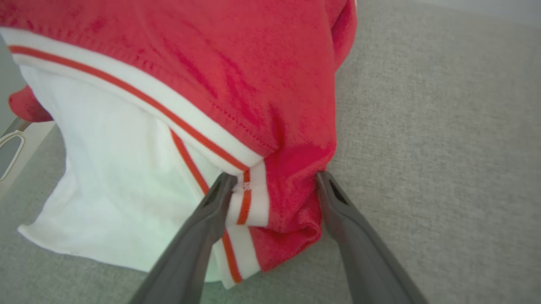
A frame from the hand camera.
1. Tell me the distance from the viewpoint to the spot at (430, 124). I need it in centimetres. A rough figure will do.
10
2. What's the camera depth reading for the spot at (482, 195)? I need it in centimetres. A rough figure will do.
8
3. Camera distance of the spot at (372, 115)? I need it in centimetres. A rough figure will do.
11
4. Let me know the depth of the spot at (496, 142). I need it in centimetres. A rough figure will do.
9
